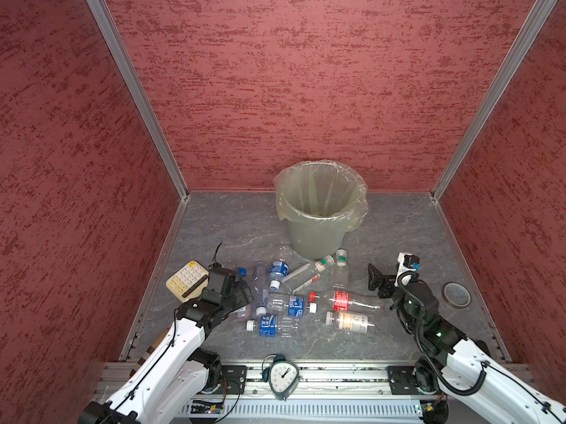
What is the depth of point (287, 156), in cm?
111.3
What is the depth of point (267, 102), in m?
0.928
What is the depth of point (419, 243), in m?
1.068
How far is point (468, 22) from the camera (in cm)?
74.7
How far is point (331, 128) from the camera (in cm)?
100.5
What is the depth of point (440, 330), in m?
0.603
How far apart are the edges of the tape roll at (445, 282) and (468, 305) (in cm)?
9.7
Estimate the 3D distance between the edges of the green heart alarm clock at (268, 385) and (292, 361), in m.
0.084
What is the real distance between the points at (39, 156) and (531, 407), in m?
1.077
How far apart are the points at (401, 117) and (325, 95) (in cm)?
29.5
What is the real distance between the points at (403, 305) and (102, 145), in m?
0.929
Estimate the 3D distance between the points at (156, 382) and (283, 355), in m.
0.421
